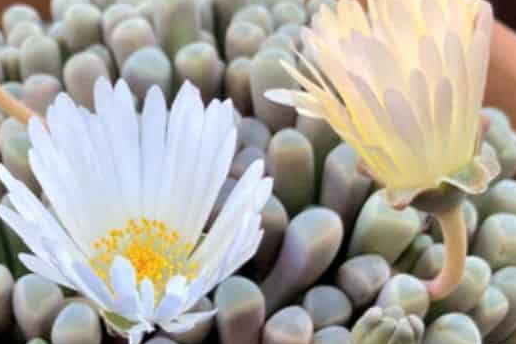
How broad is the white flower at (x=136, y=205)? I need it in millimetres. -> 40 mm
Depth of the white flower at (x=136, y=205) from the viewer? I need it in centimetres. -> 31.8 cm
